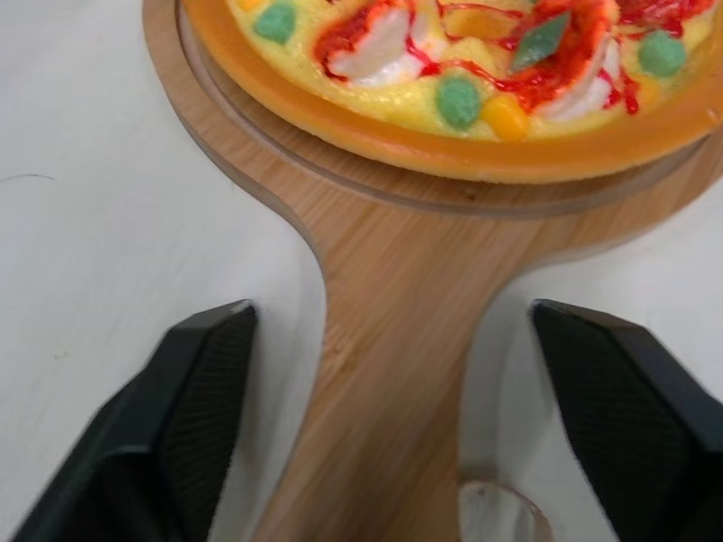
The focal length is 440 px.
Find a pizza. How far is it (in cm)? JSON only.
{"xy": [488, 70], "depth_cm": 10.8}
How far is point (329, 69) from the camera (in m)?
0.109
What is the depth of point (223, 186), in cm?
11.6
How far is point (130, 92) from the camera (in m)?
0.135
